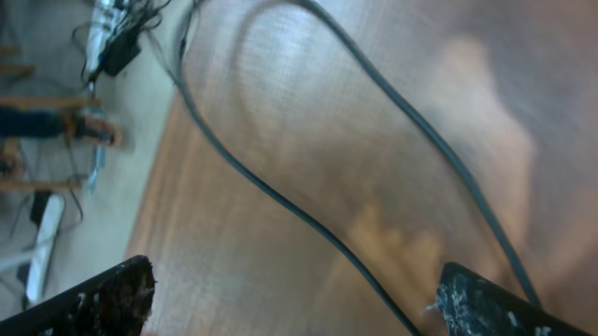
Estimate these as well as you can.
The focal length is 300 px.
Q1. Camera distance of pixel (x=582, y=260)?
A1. 5.5 inches

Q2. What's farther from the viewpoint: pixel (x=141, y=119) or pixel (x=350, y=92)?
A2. pixel (x=141, y=119)

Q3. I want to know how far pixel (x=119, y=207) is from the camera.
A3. 41.8 inches

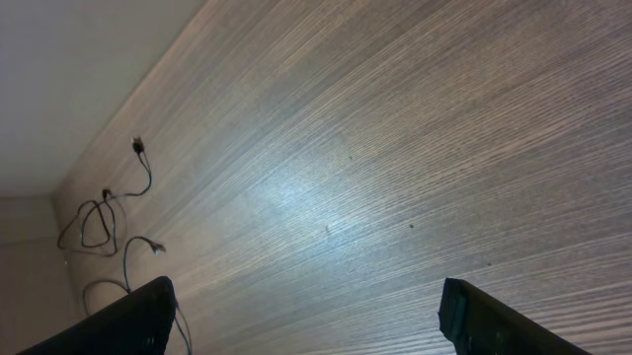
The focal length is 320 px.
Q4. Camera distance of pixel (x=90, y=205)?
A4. 27.2 inches

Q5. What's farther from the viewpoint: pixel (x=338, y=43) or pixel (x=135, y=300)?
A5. pixel (x=338, y=43)

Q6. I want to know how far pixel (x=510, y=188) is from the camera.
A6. 10.8 inches

